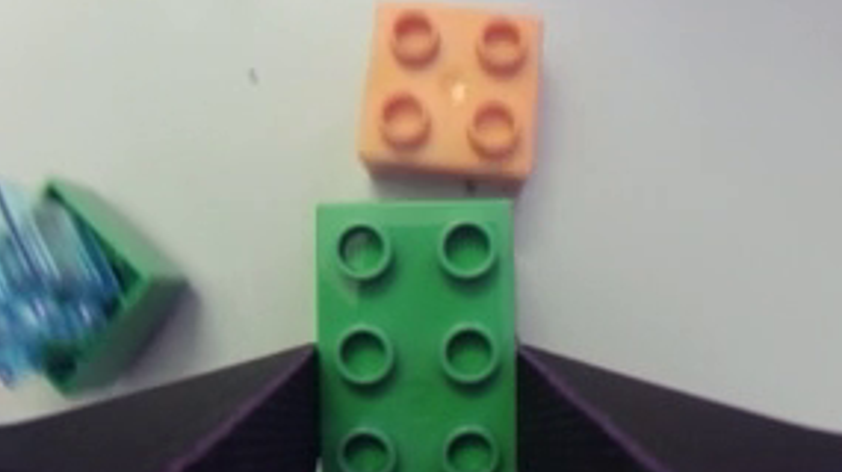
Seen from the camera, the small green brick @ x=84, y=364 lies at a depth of 11 cm.
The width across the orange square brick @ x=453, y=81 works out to 3 cm.
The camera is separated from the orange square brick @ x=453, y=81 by 12 cm.
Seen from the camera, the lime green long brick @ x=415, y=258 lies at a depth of 11 cm.
